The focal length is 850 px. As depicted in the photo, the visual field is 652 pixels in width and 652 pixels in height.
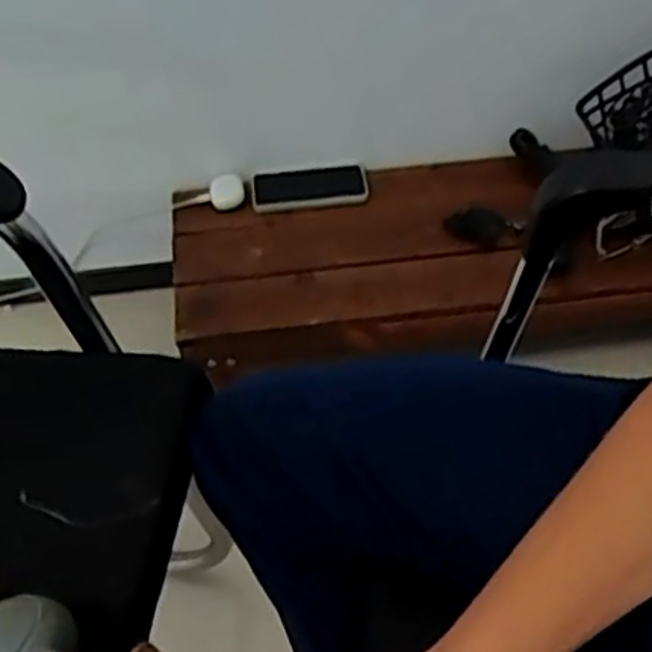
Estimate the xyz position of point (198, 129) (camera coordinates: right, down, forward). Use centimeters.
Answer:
(-16.4, -25.5, 115.5)

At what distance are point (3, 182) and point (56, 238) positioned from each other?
67.4cm

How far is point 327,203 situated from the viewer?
123.1 centimetres

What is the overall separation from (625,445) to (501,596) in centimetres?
9.9

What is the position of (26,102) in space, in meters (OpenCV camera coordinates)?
(-0.351, -0.261, 1.053)

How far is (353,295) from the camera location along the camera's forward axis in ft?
3.690

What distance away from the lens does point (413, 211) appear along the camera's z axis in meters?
1.203

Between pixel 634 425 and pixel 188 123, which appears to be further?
pixel 188 123

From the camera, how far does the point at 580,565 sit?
1.262 feet

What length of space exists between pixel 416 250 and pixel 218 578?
20.01 inches

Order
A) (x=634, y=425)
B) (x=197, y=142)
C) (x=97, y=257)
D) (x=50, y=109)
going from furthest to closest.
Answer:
1. (x=97, y=257)
2. (x=197, y=142)
3. (x=50, y=109)
4. (x=634, y=425)

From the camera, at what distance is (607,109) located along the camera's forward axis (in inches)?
47.47

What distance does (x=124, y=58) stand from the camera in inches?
38.86

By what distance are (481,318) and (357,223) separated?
0.226 meters

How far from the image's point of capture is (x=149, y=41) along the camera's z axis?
0.964 meters

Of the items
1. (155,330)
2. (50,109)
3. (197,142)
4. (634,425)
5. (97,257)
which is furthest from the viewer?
(155,330)

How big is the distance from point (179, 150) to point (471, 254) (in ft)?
1.373

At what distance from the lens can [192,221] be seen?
1.218 m

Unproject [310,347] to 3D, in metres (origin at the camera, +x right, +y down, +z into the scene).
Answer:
(-0.019, 0.029, 1.124)

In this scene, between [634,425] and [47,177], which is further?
[47,177]

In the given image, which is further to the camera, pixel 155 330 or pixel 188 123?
pixel 155 330

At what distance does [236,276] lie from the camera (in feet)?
3.802

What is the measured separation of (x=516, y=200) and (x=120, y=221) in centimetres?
56.8
